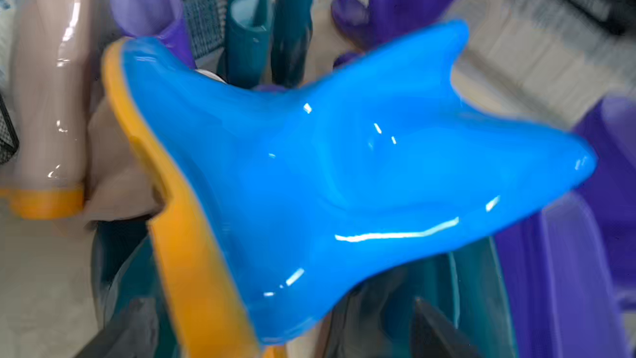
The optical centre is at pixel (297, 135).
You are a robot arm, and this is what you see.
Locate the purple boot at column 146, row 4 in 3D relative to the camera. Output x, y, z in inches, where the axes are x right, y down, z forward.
(-5.3, -4.5, 12.5)
